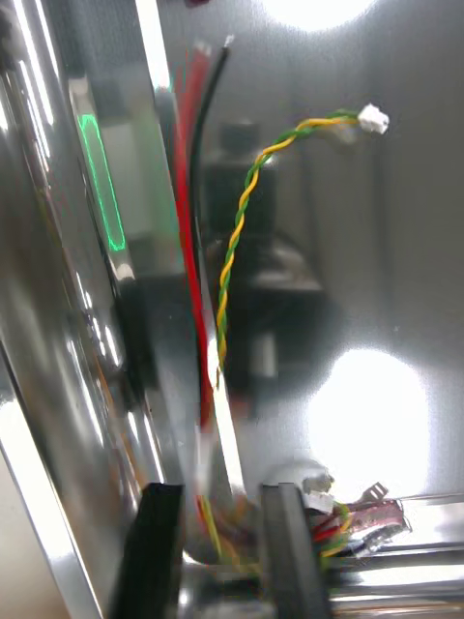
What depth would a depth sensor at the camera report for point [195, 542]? Approximately 14.1 cm
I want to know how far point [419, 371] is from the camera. Approximately 11.8 cm
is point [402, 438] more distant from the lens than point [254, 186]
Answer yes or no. Yes
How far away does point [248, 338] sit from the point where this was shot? Approximately 11.8 cm
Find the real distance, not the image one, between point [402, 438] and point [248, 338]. Approximately 6.2 cm
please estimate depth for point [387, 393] Approximately 12.1 cm
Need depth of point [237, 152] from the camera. Approximately 10.2 cm
